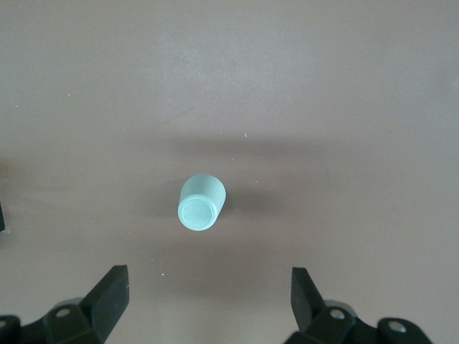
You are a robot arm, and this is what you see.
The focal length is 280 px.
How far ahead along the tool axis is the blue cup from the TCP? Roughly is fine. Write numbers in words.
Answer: Twenty-three centimetres.
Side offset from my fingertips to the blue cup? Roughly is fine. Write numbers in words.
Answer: Left by three centimetres.
